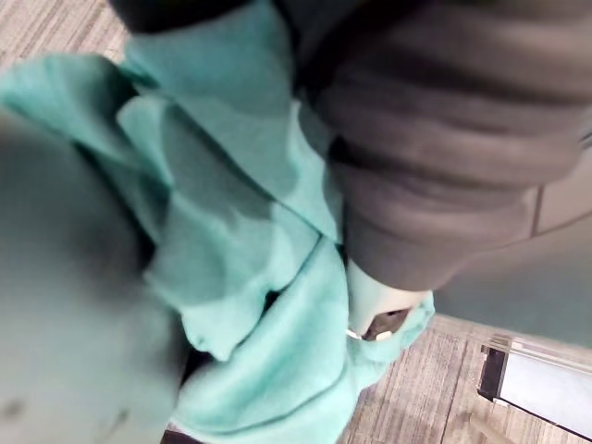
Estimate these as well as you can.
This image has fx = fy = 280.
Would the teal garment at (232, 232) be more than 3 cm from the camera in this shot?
Yes.
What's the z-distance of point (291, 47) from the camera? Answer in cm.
5.5
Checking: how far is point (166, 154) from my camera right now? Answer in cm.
6.3
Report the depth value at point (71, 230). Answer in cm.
6.0
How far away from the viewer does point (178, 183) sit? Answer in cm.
6.4
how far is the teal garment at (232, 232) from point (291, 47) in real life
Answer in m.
0.041
